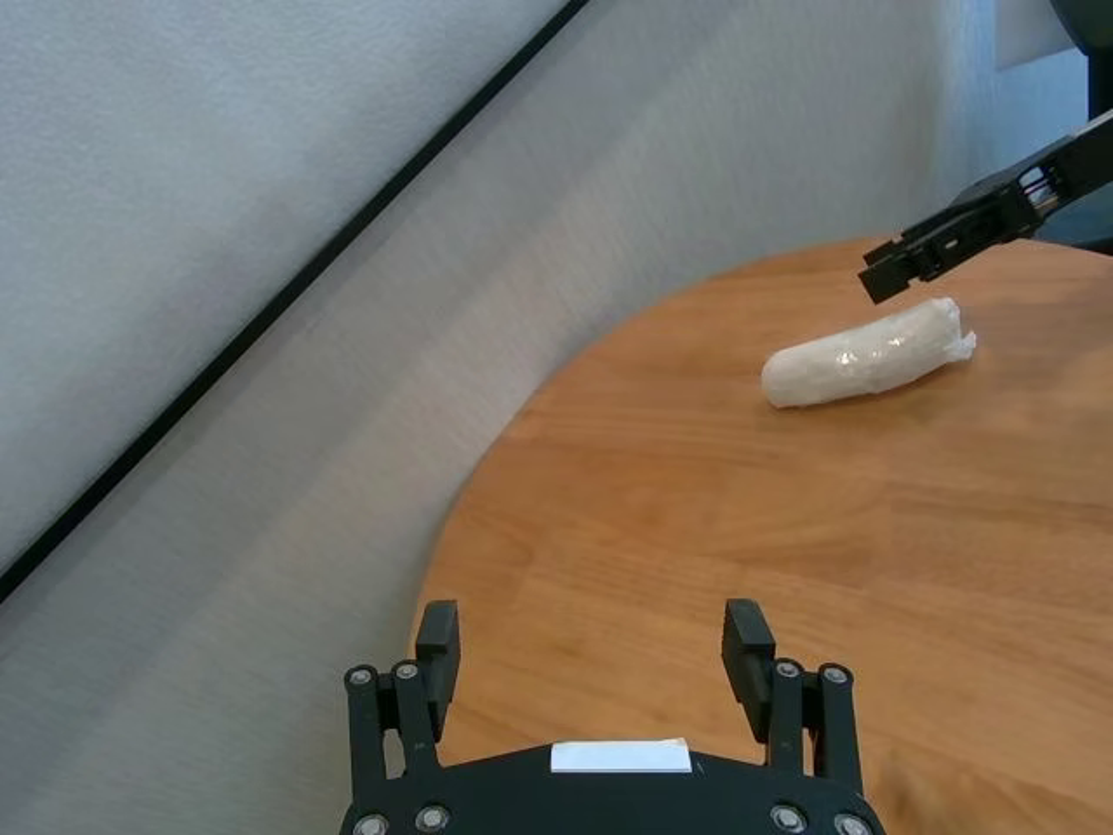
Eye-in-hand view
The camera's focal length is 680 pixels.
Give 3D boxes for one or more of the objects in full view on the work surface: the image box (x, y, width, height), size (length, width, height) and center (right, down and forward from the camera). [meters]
white plastic-wrapped roll: [762, 297, 214, 110], [0.134, 0.032, 0.040], [0.213, -0.034, 0.473] m

